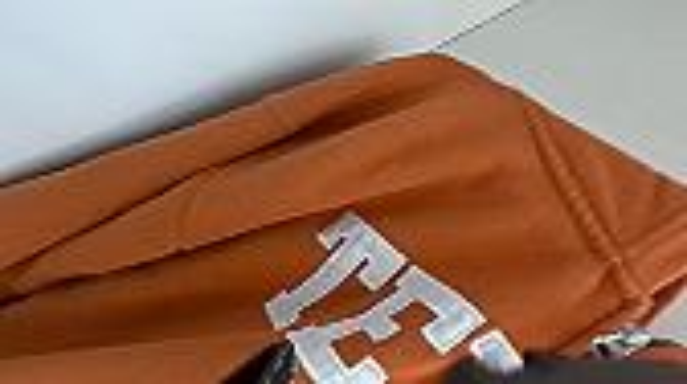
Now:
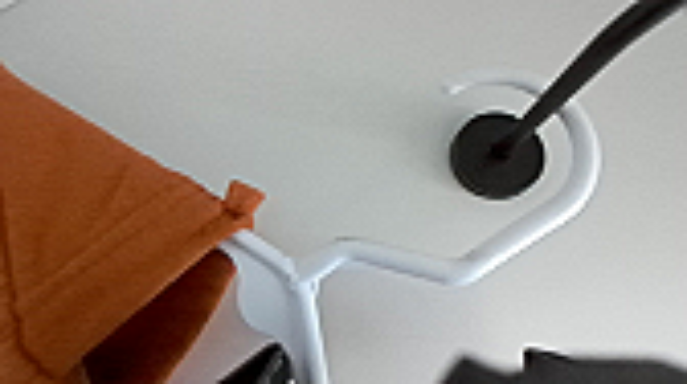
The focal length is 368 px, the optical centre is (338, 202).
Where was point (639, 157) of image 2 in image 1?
out of view
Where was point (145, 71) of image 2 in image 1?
[531, 76]
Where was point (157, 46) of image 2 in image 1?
[542, 57]
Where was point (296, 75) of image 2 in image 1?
[669, 88]
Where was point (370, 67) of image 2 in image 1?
out of view
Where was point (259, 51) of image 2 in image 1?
[634, 65]
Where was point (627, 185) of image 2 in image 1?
out of view
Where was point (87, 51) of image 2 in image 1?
[485, 58]
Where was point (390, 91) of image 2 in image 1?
out of view
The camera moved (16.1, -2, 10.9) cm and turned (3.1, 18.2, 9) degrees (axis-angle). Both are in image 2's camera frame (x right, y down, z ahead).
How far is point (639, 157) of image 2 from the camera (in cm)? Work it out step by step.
Same point in image 1: out of view, so can't triangulate
Depth ≈ 21.8 cm
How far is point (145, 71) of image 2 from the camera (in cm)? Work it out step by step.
Same point in image 1: (531, 76)
Lens distortion: small
With the camera's turn undone = (531, 76) rotated by (-3.1, -18.2, -9) degrees = (380, 92)
Disparity in x = 380 − 145 = 235 px
Pixels from centre = 380 − 338 = 42 px
Depth = (focal length × move right − pixels from centre × move ahead) ÷ disparity = (368 × 16.1 − 42 × 10.9) ÷ 235 = (5924.8 − 457.8) ÷ 235 = 5467 ÷ 235 = 23.3 cm
